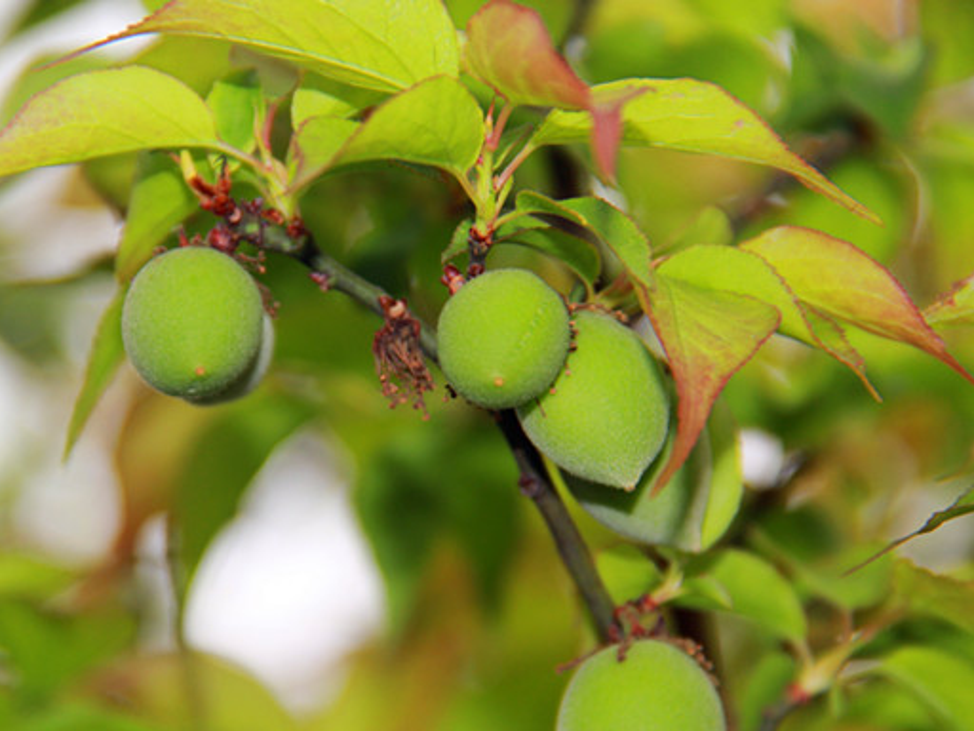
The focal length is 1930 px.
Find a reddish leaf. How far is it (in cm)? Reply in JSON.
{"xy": [697, 130], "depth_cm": 23.1}
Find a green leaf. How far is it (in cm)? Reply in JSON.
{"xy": [77, 132], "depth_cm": 23.6}
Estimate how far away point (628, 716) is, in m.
0.246
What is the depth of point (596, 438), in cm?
23.9
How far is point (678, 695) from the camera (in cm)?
24.7
